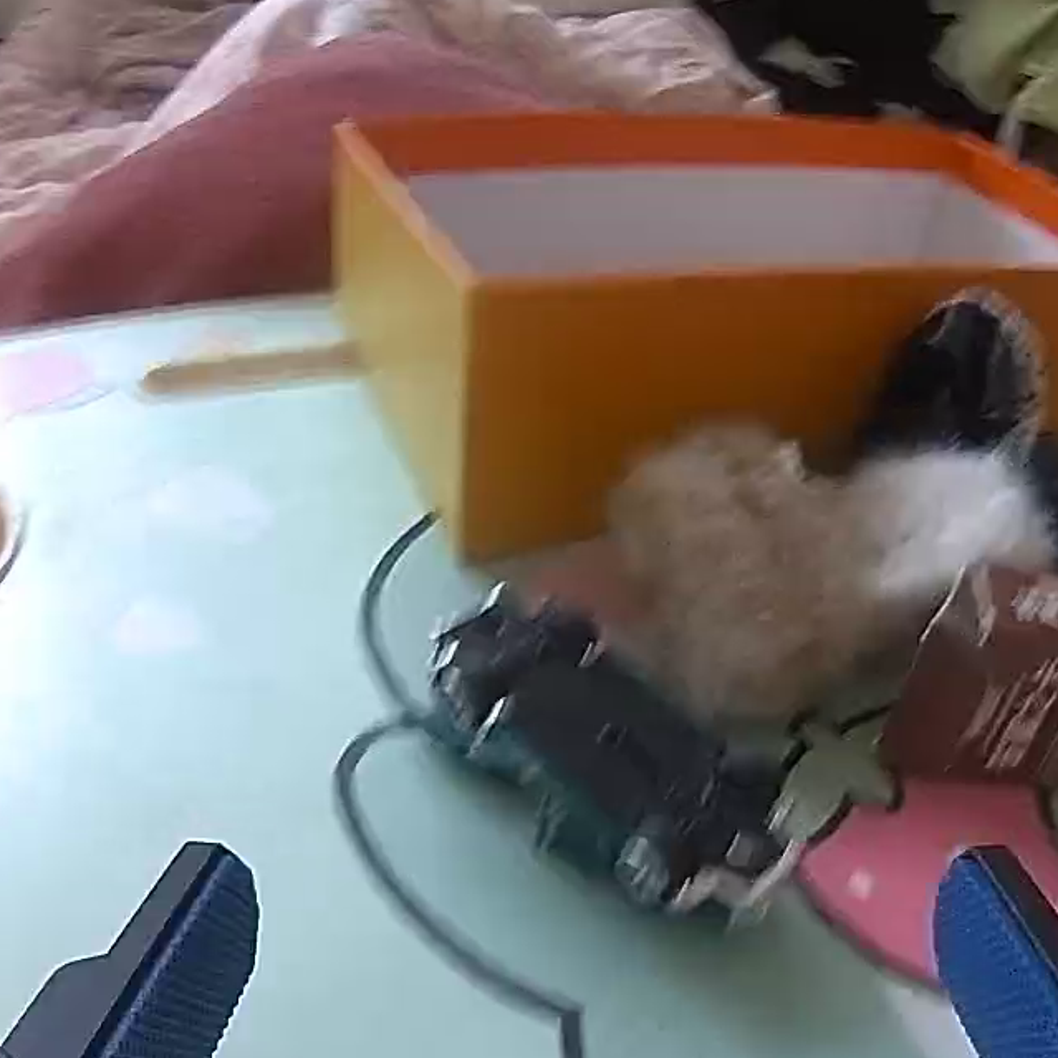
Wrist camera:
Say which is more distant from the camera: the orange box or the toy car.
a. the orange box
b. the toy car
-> a.
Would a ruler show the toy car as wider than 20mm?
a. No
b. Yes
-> b.
